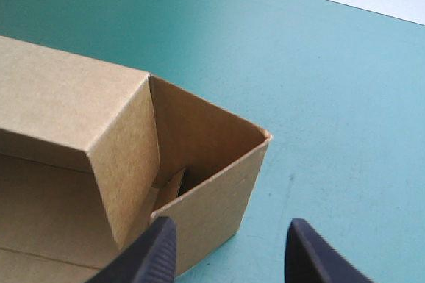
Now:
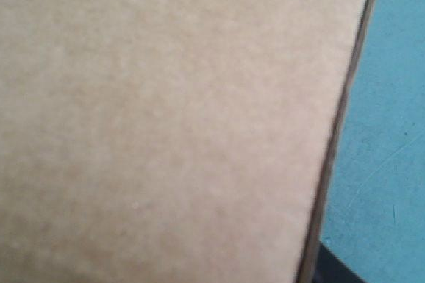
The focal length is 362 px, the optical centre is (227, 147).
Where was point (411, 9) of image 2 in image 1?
[210, 66]
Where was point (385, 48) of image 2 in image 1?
[200, 85]
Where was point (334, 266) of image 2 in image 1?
on the gripper
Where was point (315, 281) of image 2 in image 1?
on the gripper
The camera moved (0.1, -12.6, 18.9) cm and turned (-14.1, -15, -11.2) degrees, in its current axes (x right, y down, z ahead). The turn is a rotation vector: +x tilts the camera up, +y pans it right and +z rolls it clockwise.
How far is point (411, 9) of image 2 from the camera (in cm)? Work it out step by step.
In image 1: (210, 66)
Lens distortion: small
Without the rotation = (210, 66) rotated by (14.1, 15, 11.2) degrees = (337, -31)
Shift in x = 337 - 411 = -74 px
Pixels from centre = 337 - 227 = 110 px
Depth = (focal length * move right - pixels from centre * move ahead) / shift = (362 * 0.1 - 110 * 18.9) / (-74) = (36.2 - 2079) / (-74) = -2042.8 / (-74) = 27.6 cm
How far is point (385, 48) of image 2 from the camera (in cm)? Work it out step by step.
In image 1: (200, 85)
Lens distortion: small
Without the rotation = (200, 85) rotated by (14.1, 15, 11.2) degrees = (321, -10)
Shift in x = 321 - 385 = -64 px
Pixels from centre = 321 - 227 = 94 px
Depth = (focal length * move right - pixels from centre * move ahead) / shift = (362 * 0.1 - 94 * 18.9) / (-64) = (36.2 - 1776.6) / (-64) = -1740.4 / (-64) = 27.2 cm
